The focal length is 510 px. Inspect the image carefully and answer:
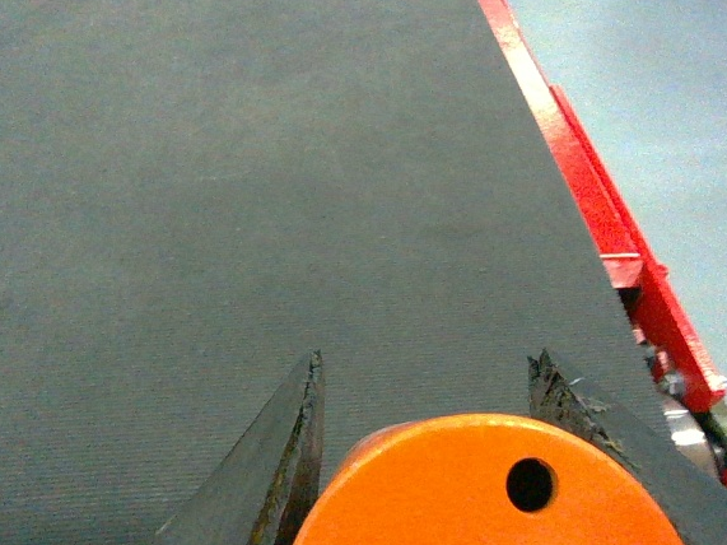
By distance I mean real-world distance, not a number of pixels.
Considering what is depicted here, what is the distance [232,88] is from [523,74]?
30.1cm

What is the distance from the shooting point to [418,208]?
37.3cm

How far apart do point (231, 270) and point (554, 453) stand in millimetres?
288

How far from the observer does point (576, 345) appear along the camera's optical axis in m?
0.28

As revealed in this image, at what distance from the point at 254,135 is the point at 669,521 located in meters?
0.44

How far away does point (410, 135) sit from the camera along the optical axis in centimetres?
44.6

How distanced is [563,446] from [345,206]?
322 millimetres

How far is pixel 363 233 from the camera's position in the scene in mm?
353

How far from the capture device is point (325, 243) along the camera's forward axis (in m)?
0.35

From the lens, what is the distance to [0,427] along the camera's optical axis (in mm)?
257

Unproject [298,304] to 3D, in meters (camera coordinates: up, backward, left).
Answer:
(-0.020, -0.308, 0.039)

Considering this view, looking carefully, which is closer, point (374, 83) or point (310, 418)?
point (310, 418)

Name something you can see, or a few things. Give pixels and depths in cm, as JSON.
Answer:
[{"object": "orange cap", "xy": [493, 503], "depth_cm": 5.7}]

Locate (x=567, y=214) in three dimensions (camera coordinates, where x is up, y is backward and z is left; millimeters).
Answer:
(42, -366, -147)

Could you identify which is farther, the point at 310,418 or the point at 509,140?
the point at 509,140

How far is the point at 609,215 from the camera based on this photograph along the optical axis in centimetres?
36.6

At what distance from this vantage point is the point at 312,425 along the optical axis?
83 mm

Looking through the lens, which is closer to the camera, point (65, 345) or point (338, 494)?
point (338, 494)
